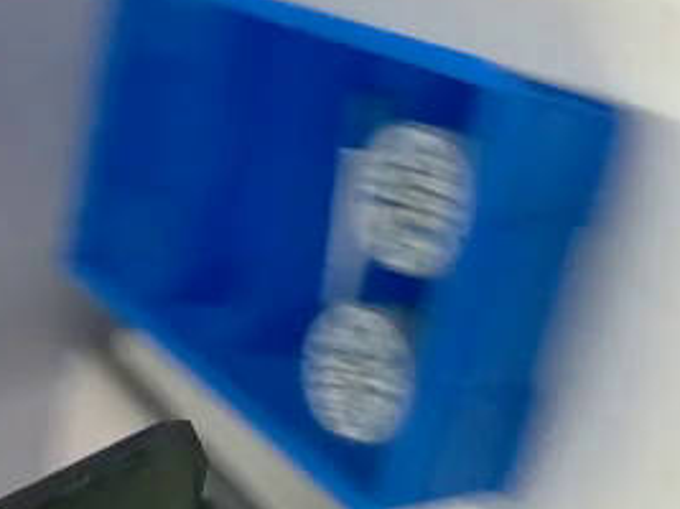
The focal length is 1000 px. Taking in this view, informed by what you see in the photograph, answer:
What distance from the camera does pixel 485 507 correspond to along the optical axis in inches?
18.95

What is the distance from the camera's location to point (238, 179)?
0.616 meters

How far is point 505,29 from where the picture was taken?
1.604 ft

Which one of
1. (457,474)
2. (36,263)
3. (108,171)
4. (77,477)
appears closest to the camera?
(77,477)

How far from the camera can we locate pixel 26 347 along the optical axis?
80.3 centimetres

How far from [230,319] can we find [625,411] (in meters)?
0.273

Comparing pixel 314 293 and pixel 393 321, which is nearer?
pixel 393 321

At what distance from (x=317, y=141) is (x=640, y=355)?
213 mm

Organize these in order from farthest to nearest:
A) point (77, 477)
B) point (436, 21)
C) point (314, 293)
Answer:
point (314, 293) → point (436, 21) → point (77, 477)

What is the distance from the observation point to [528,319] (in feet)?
1.394

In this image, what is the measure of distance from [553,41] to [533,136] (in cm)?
9.8

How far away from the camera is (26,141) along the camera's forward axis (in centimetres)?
74.5

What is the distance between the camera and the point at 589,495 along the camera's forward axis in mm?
429

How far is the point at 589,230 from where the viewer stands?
1.420 ft

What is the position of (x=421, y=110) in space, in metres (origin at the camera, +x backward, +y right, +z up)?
(-0.520, 0.043, 0.073)

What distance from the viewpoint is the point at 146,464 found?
0.137m

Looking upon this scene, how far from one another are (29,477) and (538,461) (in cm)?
52.4

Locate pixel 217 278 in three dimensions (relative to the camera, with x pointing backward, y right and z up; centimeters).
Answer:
(-63.0, -7.2, -1.5)

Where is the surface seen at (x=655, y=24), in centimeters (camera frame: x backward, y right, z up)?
(-41.6, 13.4, 9.9)

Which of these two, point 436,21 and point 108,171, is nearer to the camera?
point 436,21

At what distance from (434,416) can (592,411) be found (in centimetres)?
8.0

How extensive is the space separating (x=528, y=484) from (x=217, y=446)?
281 mm

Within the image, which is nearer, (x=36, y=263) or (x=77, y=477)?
(x=77, y=477)
